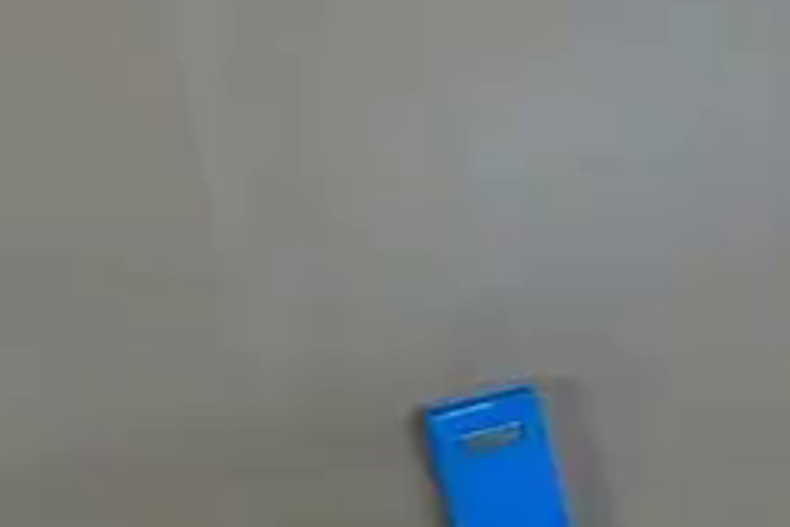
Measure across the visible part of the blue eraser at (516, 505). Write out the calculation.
Physical size ≈ 5.3 cm
Opposite edges: (451, 521), (563, 494)
Size in the image = √((563 − 451)² + (521 − 494)²) = 115 px
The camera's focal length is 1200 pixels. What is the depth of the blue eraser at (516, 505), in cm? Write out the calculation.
Depth = focal length × physical size / size in the image = 1200 × 5.3 / 115 = 55.3 cm
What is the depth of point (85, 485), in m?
0.592
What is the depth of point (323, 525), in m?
0.590
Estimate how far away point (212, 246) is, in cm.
58.6
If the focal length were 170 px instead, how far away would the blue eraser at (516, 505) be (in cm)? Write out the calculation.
Depth = focal length × physical size / size in the image = 170 × 5.3 / 115 = 7.8 cm
